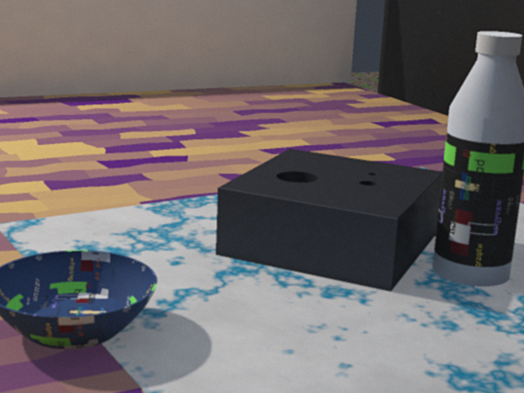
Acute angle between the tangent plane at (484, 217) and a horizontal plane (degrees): 90
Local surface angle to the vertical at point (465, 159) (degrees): 0
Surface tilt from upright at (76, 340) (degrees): 41
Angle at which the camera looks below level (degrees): 17
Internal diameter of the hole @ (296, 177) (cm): 3.3
